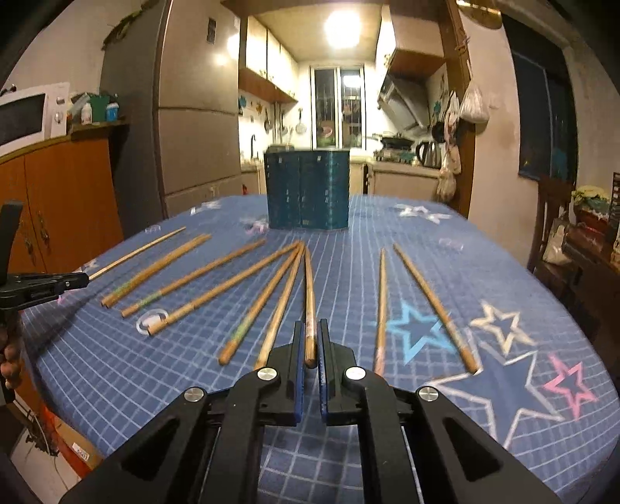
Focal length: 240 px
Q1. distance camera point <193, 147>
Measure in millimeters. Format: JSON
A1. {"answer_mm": 837}

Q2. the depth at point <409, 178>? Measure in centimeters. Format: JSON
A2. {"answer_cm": 140.9}

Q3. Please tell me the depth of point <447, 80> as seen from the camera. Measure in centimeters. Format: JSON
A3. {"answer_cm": 109.2}

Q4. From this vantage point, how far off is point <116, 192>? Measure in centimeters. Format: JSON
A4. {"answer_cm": 83.6}

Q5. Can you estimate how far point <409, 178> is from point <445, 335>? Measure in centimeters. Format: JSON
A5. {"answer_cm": 149.5}

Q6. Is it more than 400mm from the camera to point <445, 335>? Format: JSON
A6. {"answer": false}

